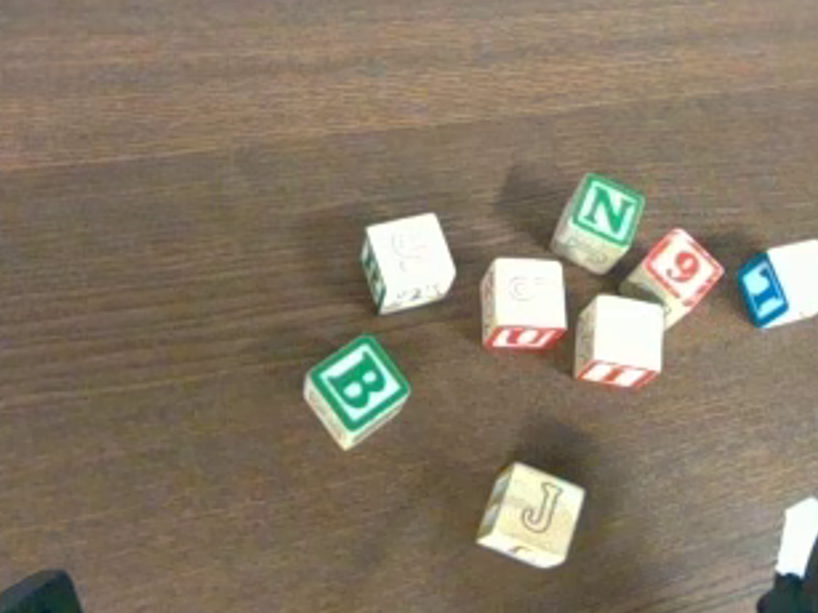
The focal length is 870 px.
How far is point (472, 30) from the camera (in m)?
0.45
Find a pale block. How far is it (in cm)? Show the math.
Pixel: (528, 521)
Edge pixels: (491, 501), (574, 531)
Apparent size = sqrt((574 - 491)**2 + (531 - 501)**2) = 88 px
Real size ~ 3.4 cm
Depth = focal length * real size / apparent size = 870 * 3.4 / 88 = 33.6 cm
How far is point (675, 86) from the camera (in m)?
0.47
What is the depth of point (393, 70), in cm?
42.8
